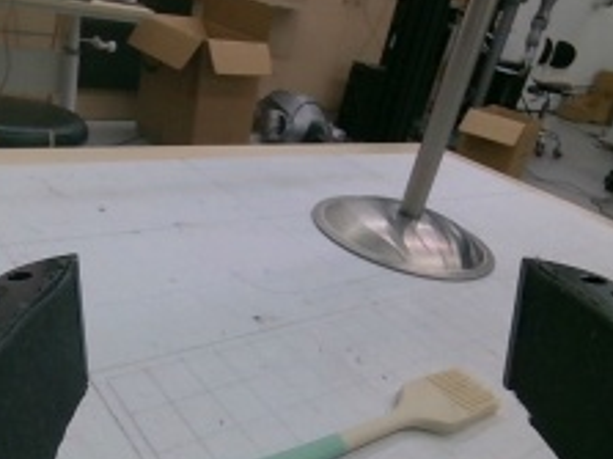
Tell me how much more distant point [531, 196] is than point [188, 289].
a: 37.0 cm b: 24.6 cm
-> a
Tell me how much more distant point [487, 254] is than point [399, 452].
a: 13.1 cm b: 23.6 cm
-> b
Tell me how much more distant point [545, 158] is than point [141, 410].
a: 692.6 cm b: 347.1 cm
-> b
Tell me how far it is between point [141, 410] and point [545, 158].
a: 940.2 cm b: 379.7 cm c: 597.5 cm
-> b
